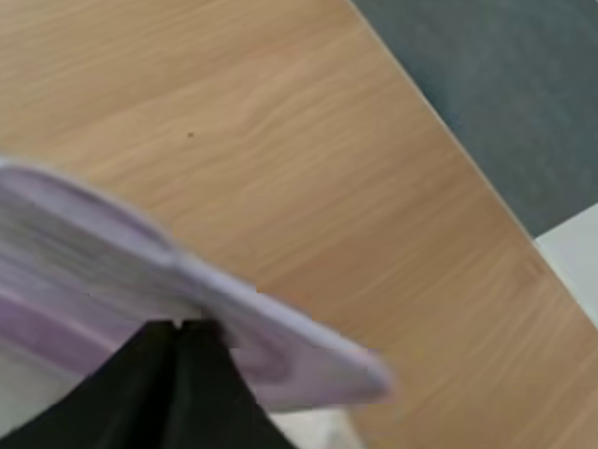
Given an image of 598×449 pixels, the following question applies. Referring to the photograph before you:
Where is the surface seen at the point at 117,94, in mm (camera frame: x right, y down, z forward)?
(-71, -51, 254)

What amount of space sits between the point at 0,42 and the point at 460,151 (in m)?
0.20

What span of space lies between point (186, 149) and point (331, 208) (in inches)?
2.42

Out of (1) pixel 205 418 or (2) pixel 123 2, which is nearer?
(1) pixel 205 418

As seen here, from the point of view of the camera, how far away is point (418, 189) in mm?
284

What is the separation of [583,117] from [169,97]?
159 mm

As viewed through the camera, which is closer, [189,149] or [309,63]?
[189,149]

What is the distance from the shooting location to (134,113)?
9.99 inches

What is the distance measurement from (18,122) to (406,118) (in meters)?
0.16

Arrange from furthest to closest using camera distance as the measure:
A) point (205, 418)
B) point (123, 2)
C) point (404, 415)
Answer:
point (123, 2), point (404, 415), point (205, 418)

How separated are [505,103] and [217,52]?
0.397 feet

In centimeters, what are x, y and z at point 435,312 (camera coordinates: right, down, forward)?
(5.2, 3.3, 26.5)

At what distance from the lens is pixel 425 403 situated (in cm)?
25.1

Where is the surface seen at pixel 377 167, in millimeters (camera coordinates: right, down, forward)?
(32, -24, 281)

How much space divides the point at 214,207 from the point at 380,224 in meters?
0.07

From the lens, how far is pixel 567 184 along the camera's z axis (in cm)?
27.1

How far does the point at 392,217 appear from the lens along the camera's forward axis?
0.901 ft

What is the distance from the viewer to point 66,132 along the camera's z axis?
0.24m

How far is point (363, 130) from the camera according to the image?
0.29 metres

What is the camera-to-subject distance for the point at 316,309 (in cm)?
24.9

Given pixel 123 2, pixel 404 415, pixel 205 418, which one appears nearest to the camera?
pixel 205 418

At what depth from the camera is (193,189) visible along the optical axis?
250 mm

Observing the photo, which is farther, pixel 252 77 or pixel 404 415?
pixel 252 77
